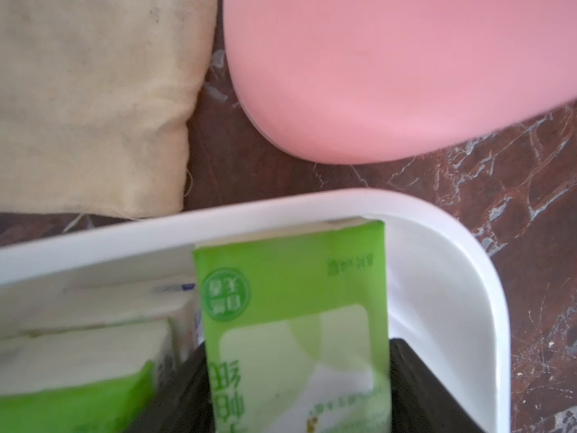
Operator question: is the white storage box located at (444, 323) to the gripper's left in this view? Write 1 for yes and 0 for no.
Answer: 0
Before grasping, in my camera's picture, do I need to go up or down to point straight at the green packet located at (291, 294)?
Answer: up
